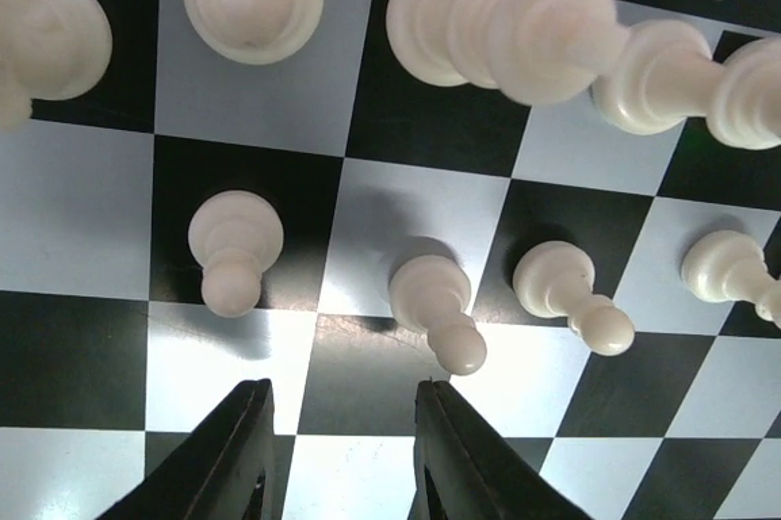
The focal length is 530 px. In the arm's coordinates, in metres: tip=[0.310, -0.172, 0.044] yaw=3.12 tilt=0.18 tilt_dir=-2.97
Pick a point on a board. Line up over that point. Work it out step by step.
Board: at (72, 354)
Going straight down, the gripper lands at: (334, 362)
Offset right in the picture ≈ -0.050 m
Offset up in the picture ≈ 0.007 m
Picture right, in the arm's axes = (cos(yaw), sin(yaw)) = (cos(3.12), sin(3.12)) = (-1.000, 0.022)
Picture up, in the arm's axes = (-sin(yaw), cos(yaw)) = (-0.022, -1.000)
Move = offset right × picture right + offset up × picture up = -0.050 × (-1.000, 0.022) + 0.007 × (-0.022, -1.000) = (0.050, -0.008) m
Target = tip + move = (0.310, -0.172) + (0.050, -0.008) = (0.360, -0.180) m
Distance to move = √(0.050² + (-0.008)²) = 0.051 m
Lined up to begin with (within 0.02 m)? 0.051 ≥ 0.02, so no
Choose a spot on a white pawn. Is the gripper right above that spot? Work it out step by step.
White pawn: at (554, 276)
Going straight down, the gripper lands at: (334, 362)
Offset right in the picture ≈ 0.041 m
Offset up in the picture ≈ 0.021 m
Picture right, in the arm's axes = (cos(yaw), sin(yaw)) = (cos(3.12), sin(3.12)) = (-1.000, 0.022)
Picture up, in the arm's axes = (-sin(yaw), cos(yaw)) = (-0.022, -1.000)
Move = offset right × picture right + offset up × picture up = 0.041 × (-1.000, 0.022) + 0.021 × (-0.022, -1.000) = (-0.041, -0.020) m
Target = tip + move = (0.310, -0.172) + (-0.041, -0.020) = (0.269, -0.192) m
Distance to move = √((-0.041)² + (-0.020)²) = 0.046 m
Lined up (within 0.02 m)? 0.046 ≥ 0.02, so no
